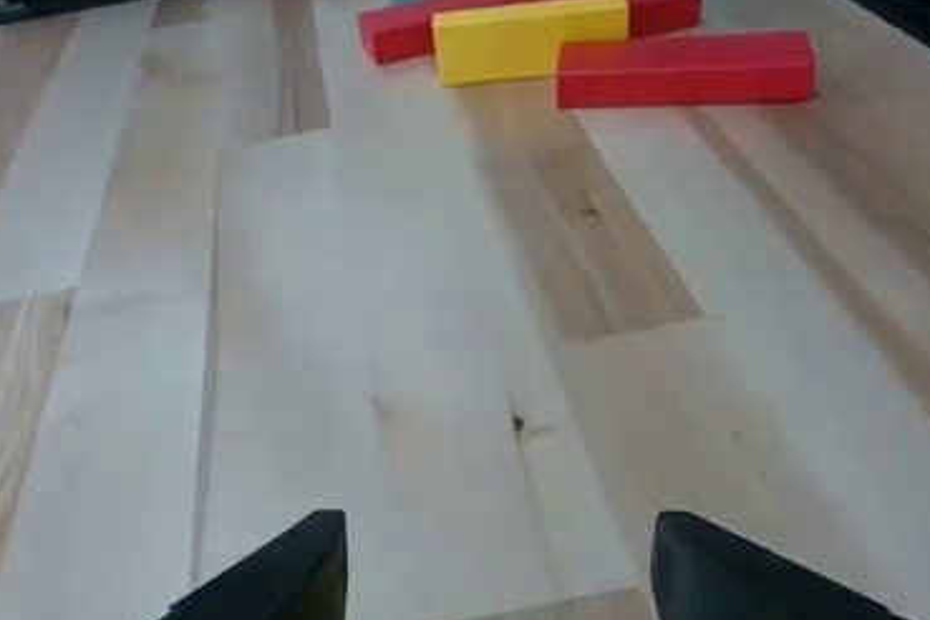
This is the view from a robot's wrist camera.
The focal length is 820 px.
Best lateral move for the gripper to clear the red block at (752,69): left.
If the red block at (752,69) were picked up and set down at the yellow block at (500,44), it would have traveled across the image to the left.
